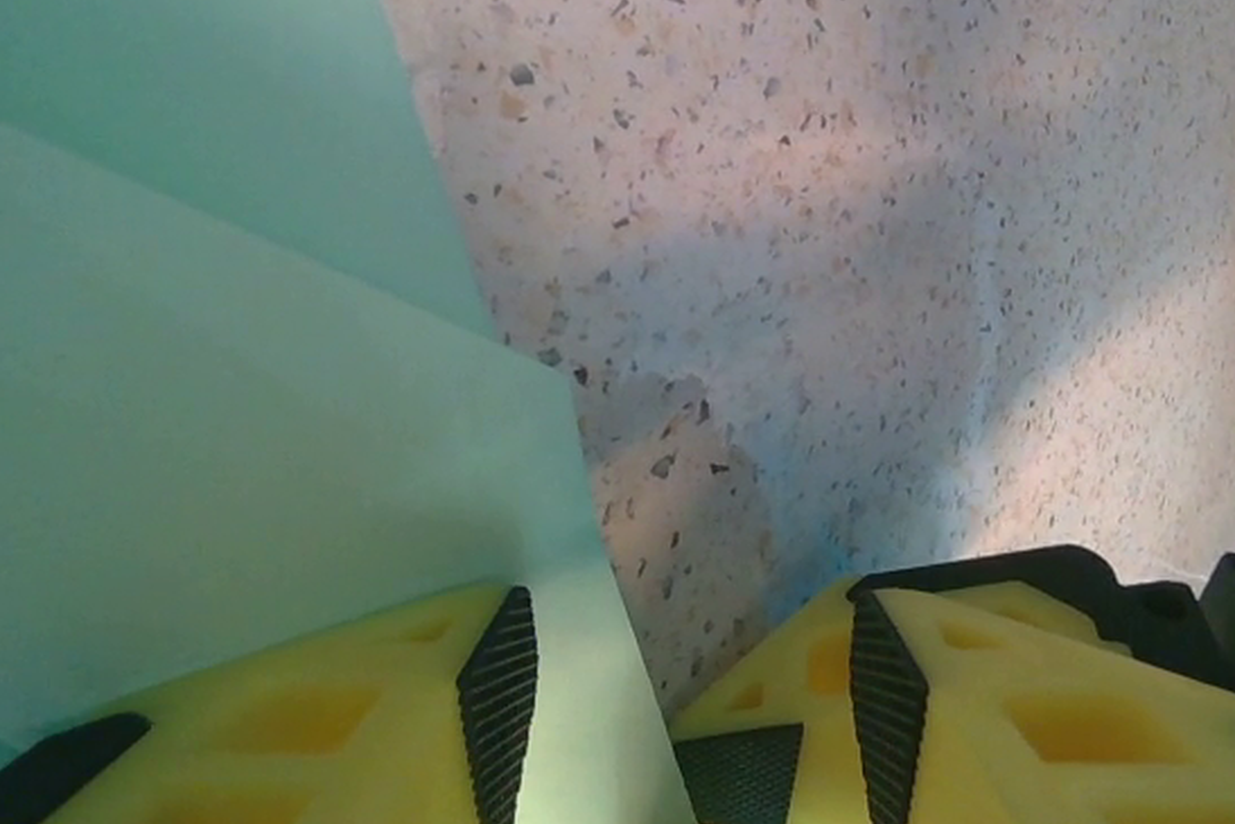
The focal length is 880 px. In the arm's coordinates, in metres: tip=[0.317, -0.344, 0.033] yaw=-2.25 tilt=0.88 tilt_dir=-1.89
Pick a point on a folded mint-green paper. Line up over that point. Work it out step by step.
Folded mint-green paper: pixel (188, 441)
Spot straight below the gripper: (575, 570)
Error right in the picture ≈ -0.042 m
Error up in the picture ≈ 0.028 m
Picture right, in the arm's axes = (cos(yaw), sin(yaw)) = (cos(-2.25), sin(-2.25)) = (-0.628, -0.778)
Picture up, in the arm's axes = (-sin(yaw), cos(yaw)) = (0.778, -0.628)
Move = error right × picture right + error up × picture up = -0.042 × (-0.628, -0.778) + 0.028 × (0.778, -0.628) = (0.048, 0.015) m
New position = tip + move = (0.317, -0.344) + (0.048, 0.015) = (0.365, -0.329) m
Length of the move = √(0.048² + 0.015²) = 0.050 m
Already lined up (within 0.02 m)? 0.050 ≥ 0.02, so no
